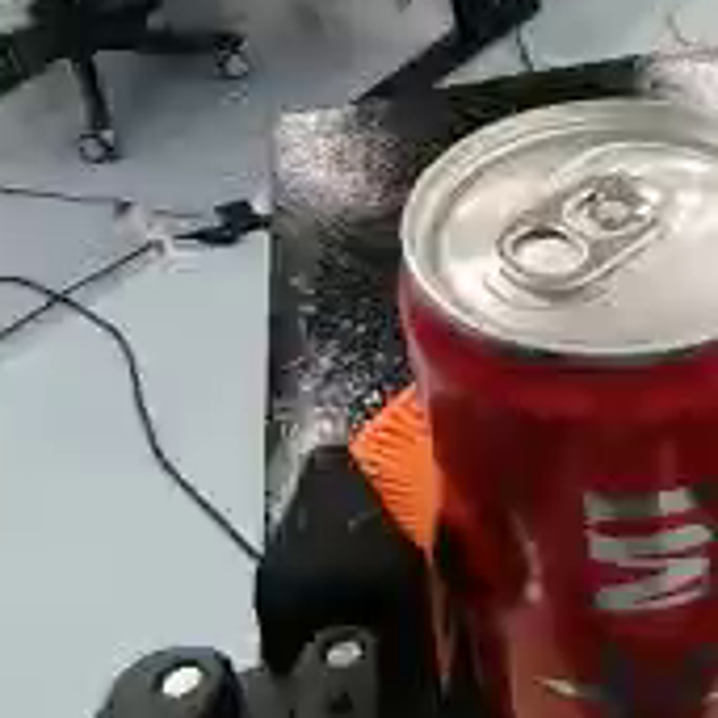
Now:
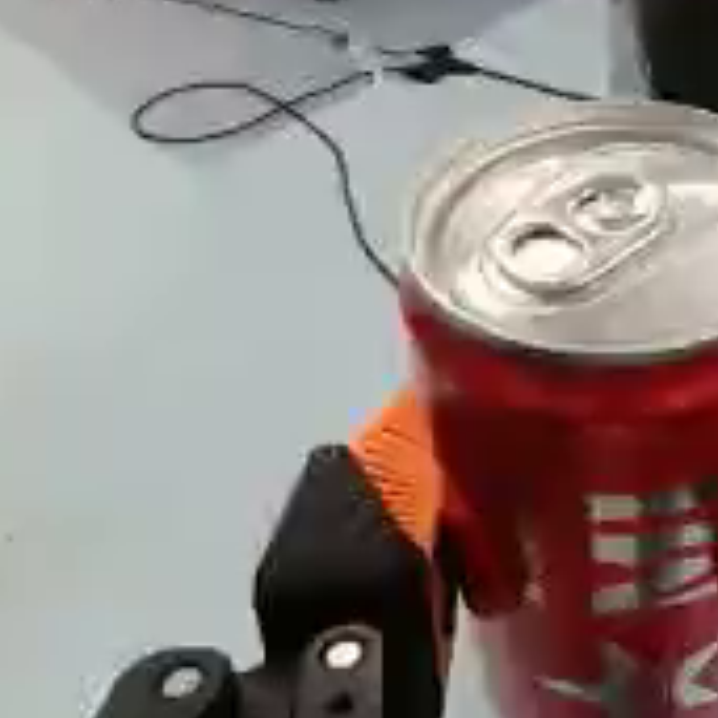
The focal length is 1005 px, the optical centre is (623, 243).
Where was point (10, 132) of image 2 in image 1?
out of view
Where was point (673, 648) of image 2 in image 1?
moved
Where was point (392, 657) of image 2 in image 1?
on the gripper
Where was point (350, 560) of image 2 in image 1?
on the gripper
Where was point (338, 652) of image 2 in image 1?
on the gripper
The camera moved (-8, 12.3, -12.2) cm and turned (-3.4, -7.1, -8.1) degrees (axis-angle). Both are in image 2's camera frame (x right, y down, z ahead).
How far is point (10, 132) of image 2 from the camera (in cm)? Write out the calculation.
Same point in image 1: out of view, so can't triangulate
Depth ~ 180.4 cm
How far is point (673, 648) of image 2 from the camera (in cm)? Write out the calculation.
Same point in image 1: it moved, so can't triangulate
Depth ~ 15.3 cm
